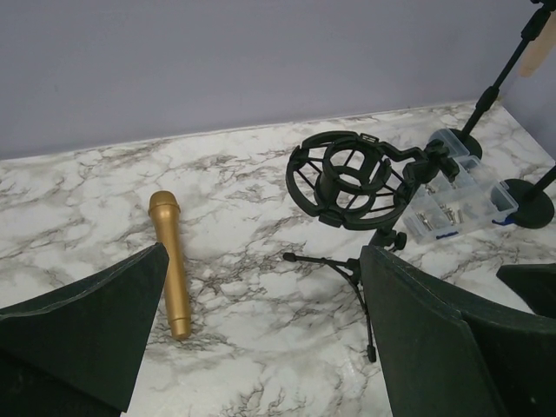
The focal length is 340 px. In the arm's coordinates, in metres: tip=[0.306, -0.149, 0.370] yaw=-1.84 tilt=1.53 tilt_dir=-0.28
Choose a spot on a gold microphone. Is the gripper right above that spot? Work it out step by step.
Gold microphone: at (162, 206)
Going straight down, the gripper lands at: (250, 395)
Error right in the image ≈ -0.150 m
Error up in the image ≈ 0.255 m
Image right, in the arm's axes = (cos(yaw), sin(yaw)) = (cos(-1.84), sin(-1.84)) = (-0.266, -0.964)
Image up, in the arm's axes = (-sin(yaw), cos(yaw)) = (0.964, -0.266)
Move = error right * image right + error up * image up = -0.150 * (-0.266, -0.964) + 0.255 * (0.964, -0.266) = (0.286, 0.077) m
Target = tip + move = (0.306, -0.149) + (0.286, 0.077) = (0.592, -0.072) m
Length of the move = sqrt(0.286^2 + 0.077^2) = 0.296 m
Lined up (within 0.02 m)? 0.296 >= 0.02, so no
